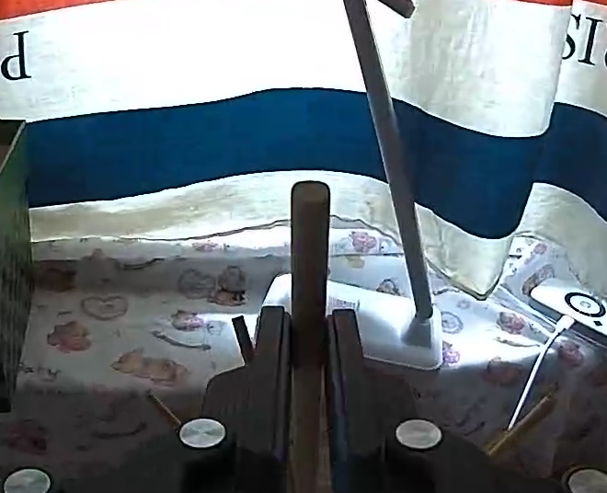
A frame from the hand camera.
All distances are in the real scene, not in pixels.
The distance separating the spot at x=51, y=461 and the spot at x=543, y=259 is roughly 45.8 centimeters.
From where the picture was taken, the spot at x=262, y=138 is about 39.8 centimeters away.
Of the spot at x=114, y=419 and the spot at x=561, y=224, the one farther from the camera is the spot at x=561, y=224.
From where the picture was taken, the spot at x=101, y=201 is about 39.6 centimeters away.
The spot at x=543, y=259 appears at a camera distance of 51.4 centimeters.
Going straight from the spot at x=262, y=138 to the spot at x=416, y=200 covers 11.8 centimeters.
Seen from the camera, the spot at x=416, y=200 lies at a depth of 36.9 centimeters.
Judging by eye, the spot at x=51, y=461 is 34.2 centimeters from the camera.
